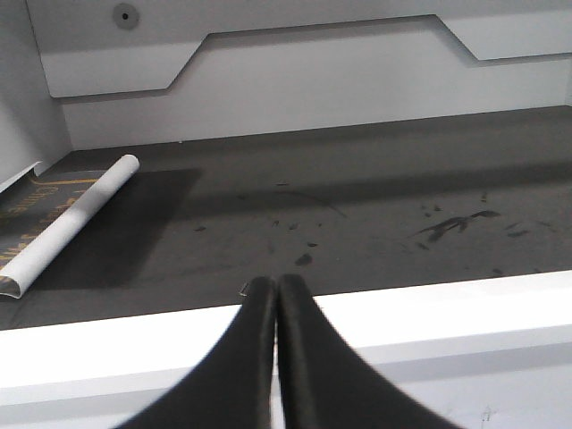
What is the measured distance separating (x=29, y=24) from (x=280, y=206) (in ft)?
2.298

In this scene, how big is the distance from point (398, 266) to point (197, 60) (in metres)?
0.724

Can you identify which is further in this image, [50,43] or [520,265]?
[50,43]

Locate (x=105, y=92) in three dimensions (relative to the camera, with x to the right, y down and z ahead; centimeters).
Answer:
(-38.4, -23.5, 99.6)

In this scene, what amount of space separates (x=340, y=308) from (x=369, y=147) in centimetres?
56.9

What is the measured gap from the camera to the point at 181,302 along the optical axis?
431 mm

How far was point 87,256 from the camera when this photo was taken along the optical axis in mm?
536

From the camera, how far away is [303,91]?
103.7 centimetres

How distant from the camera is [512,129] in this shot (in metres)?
0.926

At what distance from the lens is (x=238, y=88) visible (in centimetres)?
102.5

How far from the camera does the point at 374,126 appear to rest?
103.5 cm

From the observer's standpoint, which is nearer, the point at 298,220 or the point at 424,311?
the point at 424,311

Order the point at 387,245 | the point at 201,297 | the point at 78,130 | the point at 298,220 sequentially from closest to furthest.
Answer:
the point at 201,297 < the point at 387,245 < the point at 298,220 < the point at 78,130

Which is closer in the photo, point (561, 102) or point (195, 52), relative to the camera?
point (195, 52)

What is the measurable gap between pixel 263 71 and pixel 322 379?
99.5cm

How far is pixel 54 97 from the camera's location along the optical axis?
99.2 centimetres

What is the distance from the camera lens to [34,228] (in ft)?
2.082

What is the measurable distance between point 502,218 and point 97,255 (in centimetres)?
50.2

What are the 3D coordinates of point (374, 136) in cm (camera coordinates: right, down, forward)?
(21.9, -13.1, 95.9)

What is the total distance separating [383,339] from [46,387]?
0.260m

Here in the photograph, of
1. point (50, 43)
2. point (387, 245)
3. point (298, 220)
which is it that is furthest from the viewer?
point (50, 43)

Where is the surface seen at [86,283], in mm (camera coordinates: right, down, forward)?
(-204, 95, 475)

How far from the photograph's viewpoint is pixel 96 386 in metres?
0.337
